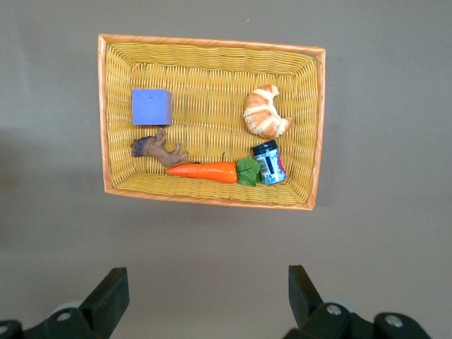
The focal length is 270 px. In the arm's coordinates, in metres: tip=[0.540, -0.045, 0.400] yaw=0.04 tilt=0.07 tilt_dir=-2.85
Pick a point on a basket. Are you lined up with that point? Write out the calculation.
Basket: at (210, 75)
Spot straight below the gripper: (233, 176)
Error right in the image ≈ -0.044 m
Error up in the image ≈ 0.193 m
Image right, in the arm's axes = (cos(yaw), sin(yaw)) = (cos(0.04), sin(0.04)) = (0.999, 0.040)
Image up, in the arm's axes = (-sin(yaw), cos(yaw)) = (-0.040, 0.999)
Move = error right × image right + error up × image up = -0.044 × (0.999, 0.040) + 0.193 × (-0.040, 0.999) = (-0.052, 0.191) m
Goal = tip + move = (0.540, -0.045) + (-0.052, 0.191) = (0.488, 0.146) m
Distance to move = √((-0.052)² + 0.191²) = 0.198 m
Lined up (within 0.02 m)? 0.198 ≥ 0.02, so no
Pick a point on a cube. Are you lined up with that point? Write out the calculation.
Cube: at (151, 104)
Spot straight below the gripper: (233, 176)
Error right in the image ≈ -0.145 m
Error up in the image ≈ 0.134 m
Image right, in the arm's axes = (cos(yaw), sin(yaw)) = (cos(0.04), sin(0.04)) = (0.999, 0.040)
Image up, in the arm's axes = (-sin(yaw), cos(yaw)) = (-0.040, 0.999)
Move = error right × image right + error up × image up = -0.145 × (0.999, 0.040) + 0.134 × (-0.040, 0.999) = (-0.150, 0.128) m
Goal = tip + move = (0.540, -0.045) + (-0.150, 0.128) = (0.390, 0.083) m
Distance to move = √((-0.150)² + 0.128²) = 0.197 m
Lined up (within 0.02 m)? 0.197 ≥ 0.02, so no
